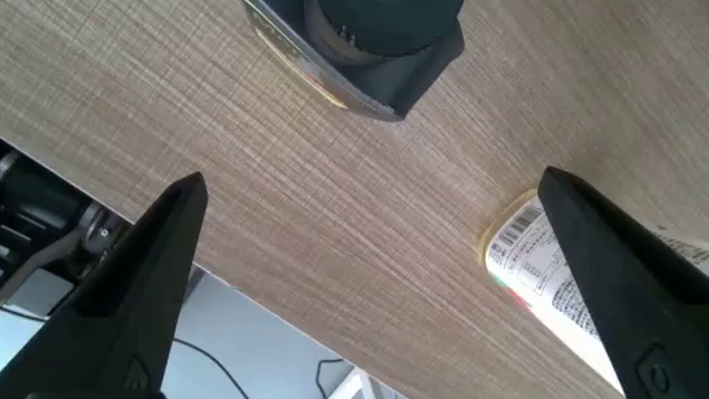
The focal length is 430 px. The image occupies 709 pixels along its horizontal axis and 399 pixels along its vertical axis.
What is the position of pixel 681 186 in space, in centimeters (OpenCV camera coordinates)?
(20.5, -0.8, 27.4)

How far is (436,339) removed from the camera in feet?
0.875

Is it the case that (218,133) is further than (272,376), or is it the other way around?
(272,376)

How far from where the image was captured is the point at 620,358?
0.301 feet

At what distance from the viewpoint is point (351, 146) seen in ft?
0.744

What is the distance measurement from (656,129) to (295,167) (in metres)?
0.216

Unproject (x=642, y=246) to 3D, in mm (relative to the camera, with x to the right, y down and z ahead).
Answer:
(61, 10, 92)

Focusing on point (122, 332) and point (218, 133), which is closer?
point (122, 332)

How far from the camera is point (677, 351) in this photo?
7.4cm

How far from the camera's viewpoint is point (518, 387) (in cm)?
28.9

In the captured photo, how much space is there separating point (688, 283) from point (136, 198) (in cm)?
21.8

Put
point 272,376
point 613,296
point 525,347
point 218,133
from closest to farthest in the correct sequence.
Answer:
point 613,296 → point 218,133 → point 525,347 → point 272,376

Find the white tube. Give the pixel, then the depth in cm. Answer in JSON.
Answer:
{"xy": [540, 267], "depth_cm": 20.1}

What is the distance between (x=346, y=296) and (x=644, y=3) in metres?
0.232

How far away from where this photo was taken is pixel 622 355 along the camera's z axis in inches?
3.57

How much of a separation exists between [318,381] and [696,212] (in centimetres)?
100.1

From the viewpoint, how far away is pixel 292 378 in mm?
1098

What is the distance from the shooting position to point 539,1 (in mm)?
228
